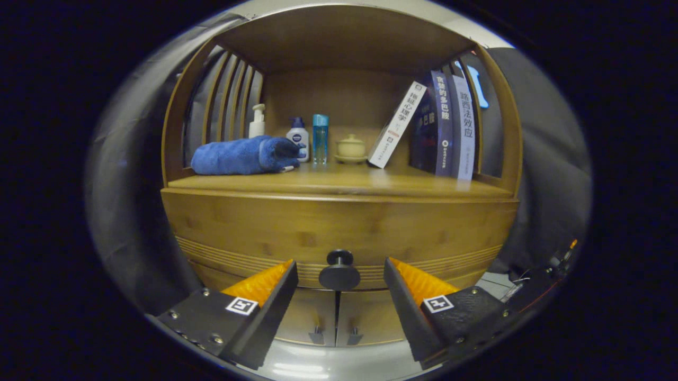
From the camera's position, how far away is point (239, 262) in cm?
17.8

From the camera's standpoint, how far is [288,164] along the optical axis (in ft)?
0.963

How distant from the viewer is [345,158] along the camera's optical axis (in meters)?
0.405

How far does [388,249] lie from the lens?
0.177 meters

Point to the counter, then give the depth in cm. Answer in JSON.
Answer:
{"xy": [339, 182], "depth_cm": 17.8}

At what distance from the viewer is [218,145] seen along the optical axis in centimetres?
21.4

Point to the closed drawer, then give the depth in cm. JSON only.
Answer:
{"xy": [339, 233], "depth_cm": 16.9}

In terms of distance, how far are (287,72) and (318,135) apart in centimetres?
33.6

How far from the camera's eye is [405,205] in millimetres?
164

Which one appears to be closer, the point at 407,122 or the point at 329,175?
the point at 329,175

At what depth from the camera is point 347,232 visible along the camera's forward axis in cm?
16.9

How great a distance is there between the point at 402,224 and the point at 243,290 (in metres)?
0.157

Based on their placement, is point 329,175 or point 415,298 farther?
point 329,175

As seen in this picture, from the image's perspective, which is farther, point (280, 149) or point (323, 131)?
point (323, 131)

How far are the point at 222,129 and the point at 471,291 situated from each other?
18.49 inches

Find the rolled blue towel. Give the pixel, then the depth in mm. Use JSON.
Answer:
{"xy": [244, 155], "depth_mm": 211}

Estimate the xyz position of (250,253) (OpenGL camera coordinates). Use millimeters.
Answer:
(-110, -76, -175)

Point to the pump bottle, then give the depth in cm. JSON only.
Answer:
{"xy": [257, 121], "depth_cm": 37.1}

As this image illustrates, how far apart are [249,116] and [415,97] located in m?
0.438

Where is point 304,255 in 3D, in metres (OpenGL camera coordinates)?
(-0.043, -0.073, -0.176)

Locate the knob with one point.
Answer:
(339, 271)

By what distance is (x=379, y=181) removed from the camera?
7.65 inches
